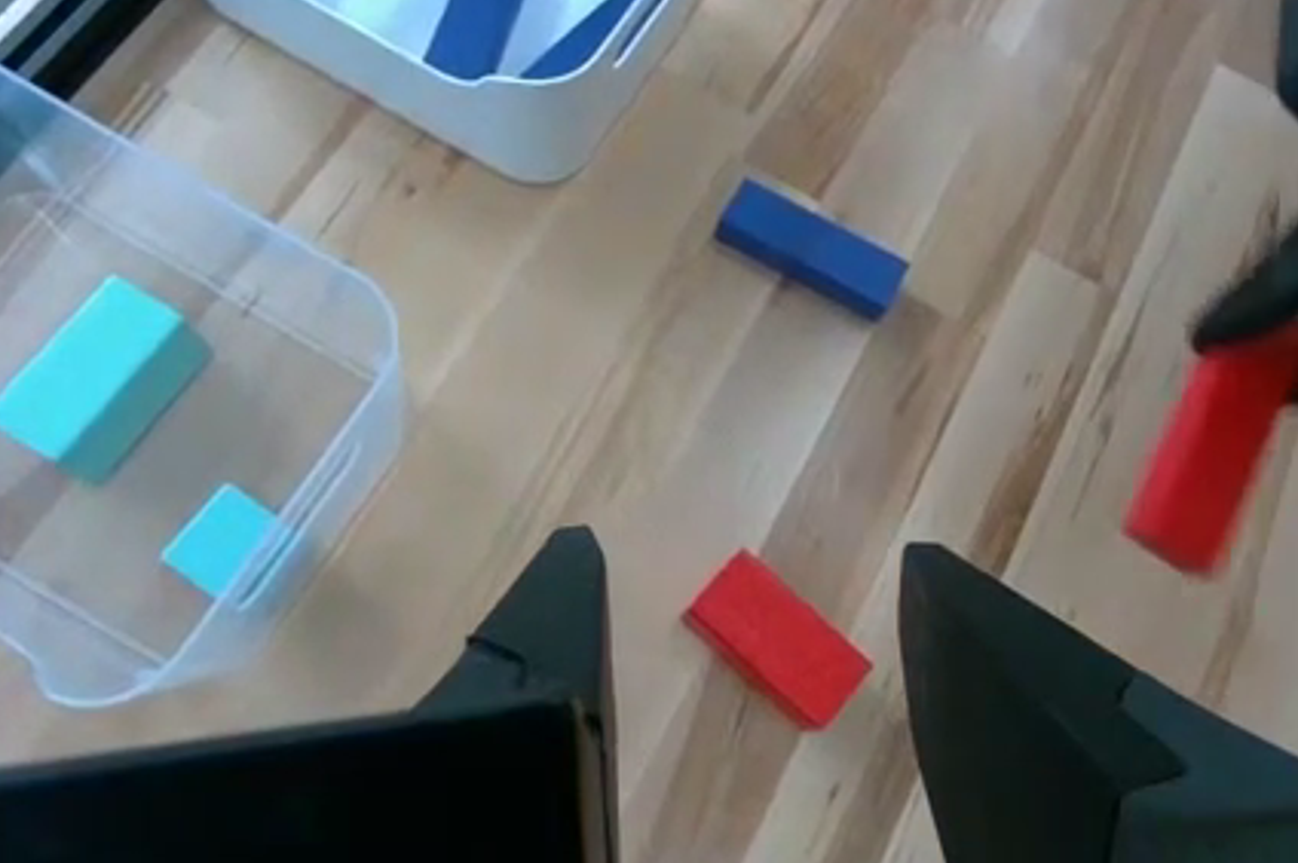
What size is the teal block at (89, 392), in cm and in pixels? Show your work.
True size ≈ 6.0 cm
Edges: (40, 452), (164, 304)
Apparent size = √((164 − 40)² + (452 − 304)²) = 193 px
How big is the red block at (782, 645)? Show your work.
True size ≈ 5.9 cm
Edges: (713, 583), (842, 699)
Apparent size = √((842 − 713)² + (699 − 583)²) = 173 px
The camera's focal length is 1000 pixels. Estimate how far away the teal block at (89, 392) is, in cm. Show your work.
Depth = focal length × true size / apparent size = 1000 × 6.0 / 193 = 31.1 cm
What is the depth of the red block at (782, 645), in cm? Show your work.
Depth = focal length × true size / apparent size = 1000 × 5.9 / 173 = 34.1 cm
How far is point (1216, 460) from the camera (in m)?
0.332
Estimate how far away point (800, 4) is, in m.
0.447
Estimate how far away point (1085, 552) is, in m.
0.393
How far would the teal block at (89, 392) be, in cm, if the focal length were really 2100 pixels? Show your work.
Depth = focal length × true size / apparent size = 2100 × 6.0 / 193 = 65.3 cm
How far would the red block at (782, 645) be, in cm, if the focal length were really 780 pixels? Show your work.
Depth = focal length × true size / apparent size = 780 × 5.9 / 173 = 26.6 cm
